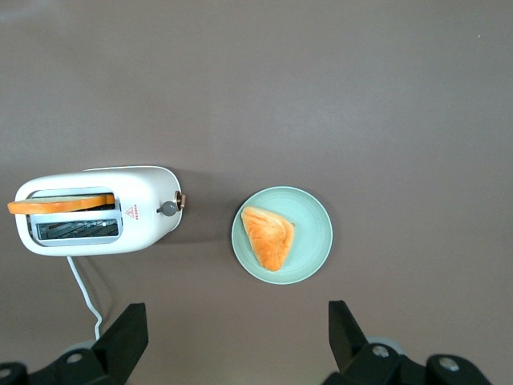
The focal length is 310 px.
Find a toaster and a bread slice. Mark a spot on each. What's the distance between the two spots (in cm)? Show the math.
Toaster: at (143, 208), depth ≈ 46.7 cm
Bread slice: at (269, 232), depth ≈ 58.1 cm
Gap in the image plane ≈ 20.2 cm
Depth gap = 58.1 − 46.7 = 11.4 cm
Distance = √(gap in the image plane² + depth gap²) = √(20.2² + 11.4²) = 23.2 cm
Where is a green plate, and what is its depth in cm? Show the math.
Location: (291, 202)
Opposite edges: (232, 235), (332, 235)
Apparent size = 332 − 232 = 100 px
Actual size ≈ 19.8 cm
Distance from the camera = focal length × actual size / apparent size = 310 × 19.8 / 100 = 61.4 cm
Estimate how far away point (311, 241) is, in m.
0.622
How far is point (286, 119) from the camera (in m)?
0.601
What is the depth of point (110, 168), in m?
0.620
